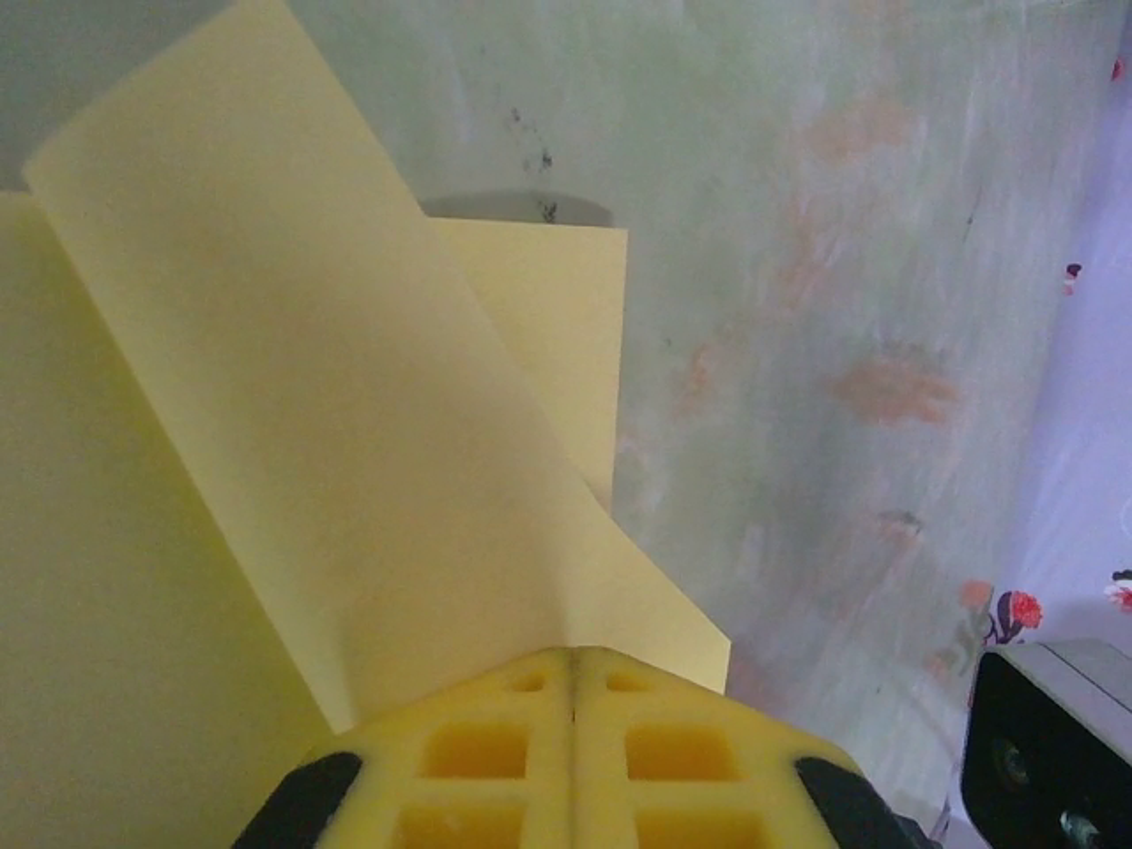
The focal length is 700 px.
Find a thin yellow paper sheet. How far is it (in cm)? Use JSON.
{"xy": [414, 529], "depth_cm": 7.0}
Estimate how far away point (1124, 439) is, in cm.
56.3
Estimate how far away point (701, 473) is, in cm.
14.1
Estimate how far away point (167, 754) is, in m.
0.067
